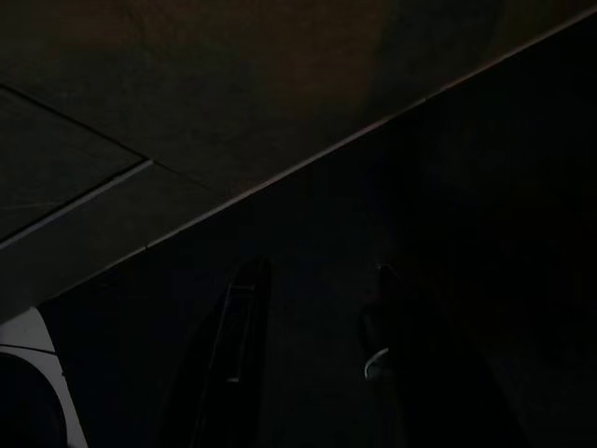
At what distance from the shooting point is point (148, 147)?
36.3cm

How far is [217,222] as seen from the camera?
683mm

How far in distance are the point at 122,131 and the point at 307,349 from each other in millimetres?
470

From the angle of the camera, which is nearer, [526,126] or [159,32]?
[159,32]

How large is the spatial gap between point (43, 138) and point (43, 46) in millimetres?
97

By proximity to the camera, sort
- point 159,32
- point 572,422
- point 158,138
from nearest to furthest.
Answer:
point 159,32
point 158,138
point 572,422

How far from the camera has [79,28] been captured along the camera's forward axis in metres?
0.22

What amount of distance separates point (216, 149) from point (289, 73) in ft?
0.42

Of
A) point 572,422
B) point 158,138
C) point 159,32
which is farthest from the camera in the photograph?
point 572,422

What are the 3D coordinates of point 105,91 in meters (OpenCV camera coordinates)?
(-0.140, -0.095, 0.272)

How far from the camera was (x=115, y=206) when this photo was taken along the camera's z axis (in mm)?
450

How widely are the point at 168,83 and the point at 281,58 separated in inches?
3.87

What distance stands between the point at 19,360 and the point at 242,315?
2.913ft

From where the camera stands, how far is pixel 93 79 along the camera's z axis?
0.838ft

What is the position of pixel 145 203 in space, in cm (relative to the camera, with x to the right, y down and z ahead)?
(-19.9, -2.4, 48.5)

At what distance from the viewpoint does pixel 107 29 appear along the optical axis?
22.4 centimetres

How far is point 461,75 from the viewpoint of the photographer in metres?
0.56

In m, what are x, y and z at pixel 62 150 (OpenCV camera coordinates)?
(-0.197, -0.060, 0.313)

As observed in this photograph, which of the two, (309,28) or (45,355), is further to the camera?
(45,355)

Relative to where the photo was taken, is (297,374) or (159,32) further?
(297,374)

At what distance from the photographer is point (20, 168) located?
310mm

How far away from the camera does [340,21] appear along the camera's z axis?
0.32 metres

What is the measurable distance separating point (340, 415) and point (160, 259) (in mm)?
424
